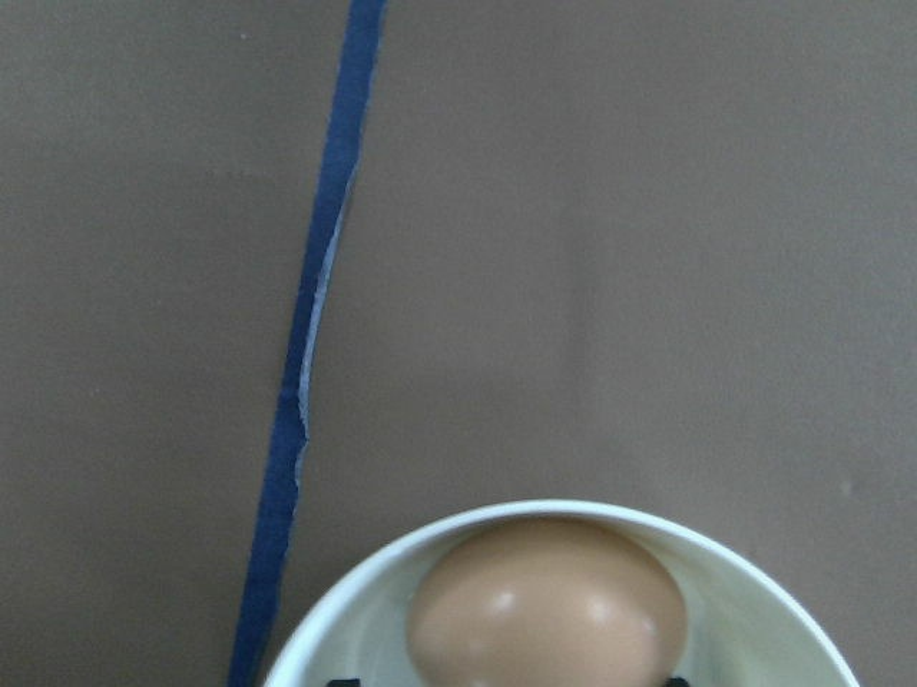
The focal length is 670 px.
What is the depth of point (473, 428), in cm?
17.4
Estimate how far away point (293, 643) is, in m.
0.154
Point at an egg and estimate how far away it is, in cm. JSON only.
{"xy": [542, 601], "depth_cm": 13.7}
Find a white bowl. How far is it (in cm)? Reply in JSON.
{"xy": [752, 637], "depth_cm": 15.3}
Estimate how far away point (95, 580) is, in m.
0.179
